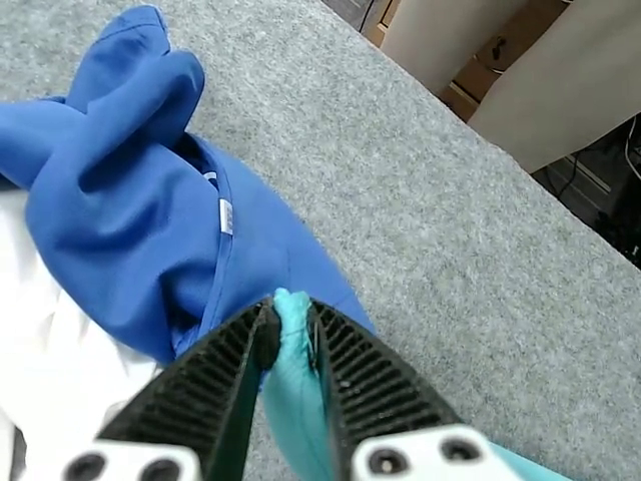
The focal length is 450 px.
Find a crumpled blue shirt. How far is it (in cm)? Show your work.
Position in the image: (121, 200)
Opposite edges: (68, 292), (249, 170)
Size in pixels = √((249 - 68)² + (292 - 170)²) = 218 px
Actual size ≈ 9.7 cm
Distance = focal length · actual size / size in pixels = 450 · 9.7 / 218 = 20.0 cm
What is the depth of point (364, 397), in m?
0.091
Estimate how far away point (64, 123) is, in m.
0.190
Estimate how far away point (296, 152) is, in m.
0.279
